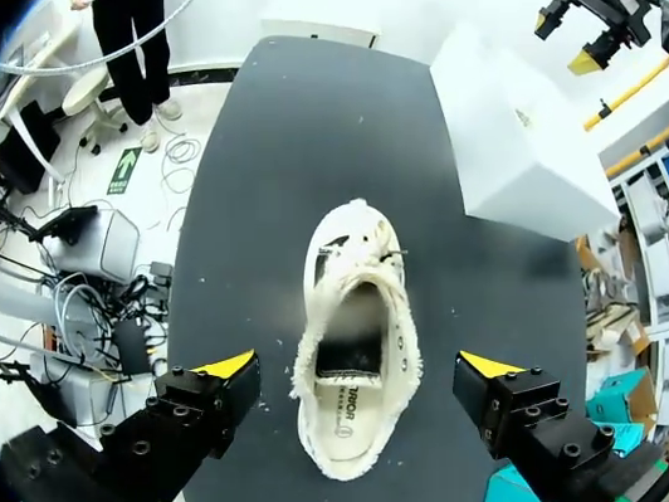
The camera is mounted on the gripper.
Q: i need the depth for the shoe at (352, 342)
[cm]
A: Estimated at 19.7 centimetres.
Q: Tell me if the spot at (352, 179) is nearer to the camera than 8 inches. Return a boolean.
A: False
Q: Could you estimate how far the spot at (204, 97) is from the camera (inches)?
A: About 47.9 inches.
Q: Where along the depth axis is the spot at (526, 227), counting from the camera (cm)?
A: Looks like 35.0 centimetres.
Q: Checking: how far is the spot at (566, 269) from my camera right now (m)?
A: About 0.358 metres.
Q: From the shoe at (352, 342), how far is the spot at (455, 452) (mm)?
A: approx 220 millimetres
